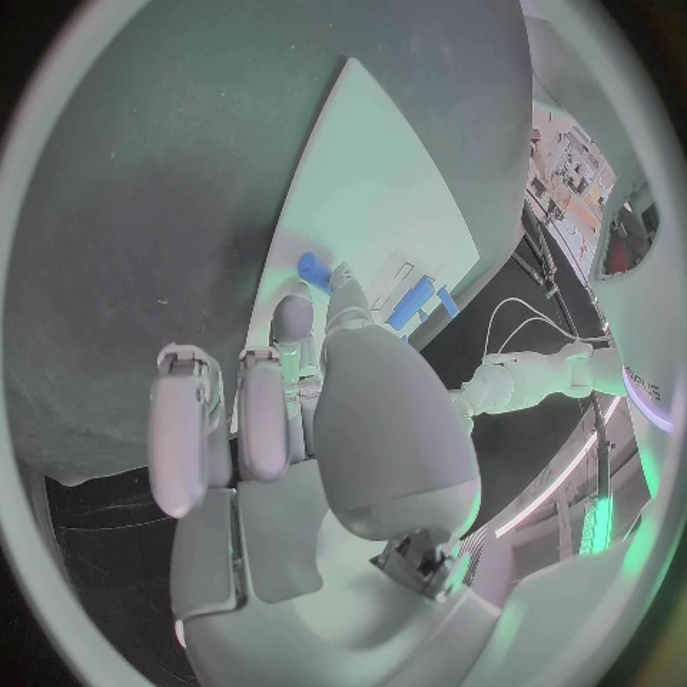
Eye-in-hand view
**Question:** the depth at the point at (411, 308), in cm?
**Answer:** Its depth is about 20.4 centimetres.

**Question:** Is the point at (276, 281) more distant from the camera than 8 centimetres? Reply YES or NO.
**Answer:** YES

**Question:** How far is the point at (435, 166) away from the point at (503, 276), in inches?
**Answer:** That's roughly 29.1 inches.

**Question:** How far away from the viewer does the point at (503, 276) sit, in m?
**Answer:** Maybe 0.569 metres.

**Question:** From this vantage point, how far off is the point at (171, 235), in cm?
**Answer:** 6.4 centimetres from the camera.

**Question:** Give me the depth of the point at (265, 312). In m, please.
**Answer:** It's roughly 0.136 metres from the lens.

